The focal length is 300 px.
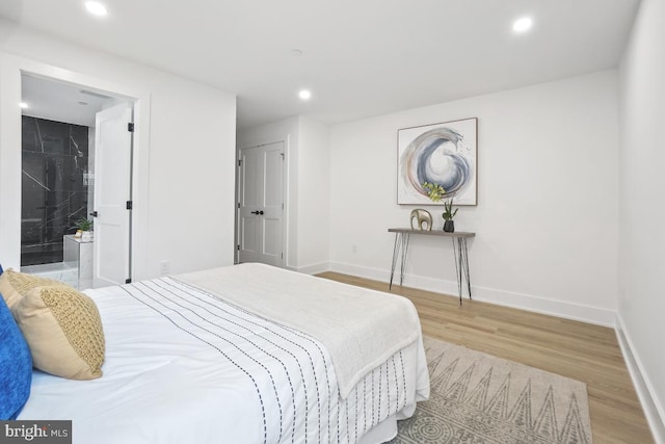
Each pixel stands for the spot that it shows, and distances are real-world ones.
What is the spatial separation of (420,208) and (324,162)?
1822mm

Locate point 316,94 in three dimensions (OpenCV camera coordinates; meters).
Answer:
(-0.20, -1.57, 3.73)

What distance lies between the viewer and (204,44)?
262cm

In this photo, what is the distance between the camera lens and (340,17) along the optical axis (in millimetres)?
2225

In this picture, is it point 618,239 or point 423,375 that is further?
point 618,239

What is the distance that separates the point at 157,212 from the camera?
3127 millimetres

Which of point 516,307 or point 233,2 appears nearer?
point 233,2

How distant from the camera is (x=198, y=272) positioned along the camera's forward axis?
2160mm

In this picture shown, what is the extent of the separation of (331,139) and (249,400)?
470 centimetres

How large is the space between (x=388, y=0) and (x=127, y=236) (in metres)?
3.08

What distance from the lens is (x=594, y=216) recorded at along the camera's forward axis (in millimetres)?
2990

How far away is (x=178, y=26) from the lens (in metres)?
2.37

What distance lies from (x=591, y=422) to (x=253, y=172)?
201 inches

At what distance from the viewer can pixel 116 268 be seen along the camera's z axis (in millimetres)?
3111

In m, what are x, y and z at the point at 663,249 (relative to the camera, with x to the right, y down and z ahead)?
(1.59, 0.13, 1.46)

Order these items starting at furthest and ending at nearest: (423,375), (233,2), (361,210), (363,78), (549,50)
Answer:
(361,210) > (363,78) > (549,50) > (233,2) > (423,375)

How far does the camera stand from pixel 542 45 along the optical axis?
2537mm

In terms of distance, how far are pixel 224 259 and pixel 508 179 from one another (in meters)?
3.49

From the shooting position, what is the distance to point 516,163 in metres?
3.42

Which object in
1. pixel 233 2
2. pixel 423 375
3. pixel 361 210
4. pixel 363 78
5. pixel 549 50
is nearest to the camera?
pixel 423 375

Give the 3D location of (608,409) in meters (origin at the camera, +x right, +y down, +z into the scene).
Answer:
(1.54, 1.04, 1.69)

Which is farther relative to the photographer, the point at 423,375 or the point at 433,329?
the point at 433,329

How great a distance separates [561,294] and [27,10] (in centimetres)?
523
